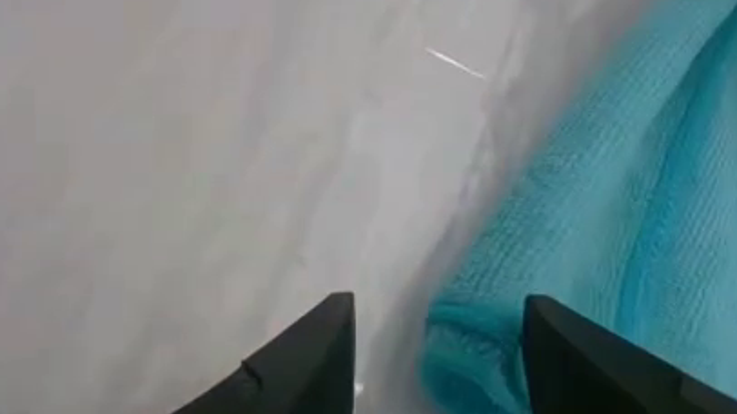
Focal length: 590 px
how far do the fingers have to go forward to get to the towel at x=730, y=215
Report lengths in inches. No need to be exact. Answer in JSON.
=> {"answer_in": 3}
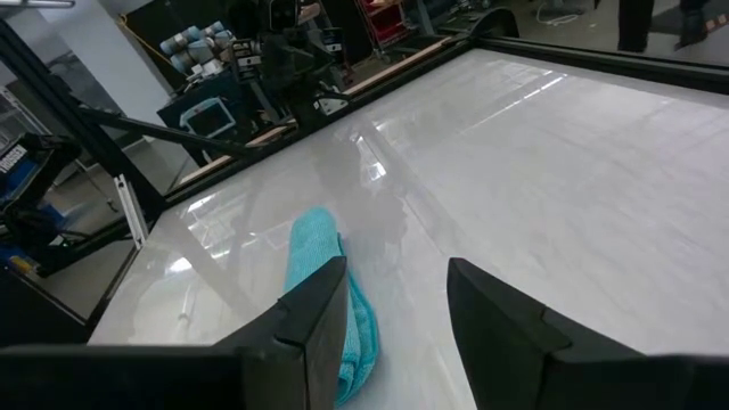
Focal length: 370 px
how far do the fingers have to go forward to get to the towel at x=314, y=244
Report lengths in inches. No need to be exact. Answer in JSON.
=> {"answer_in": 8}
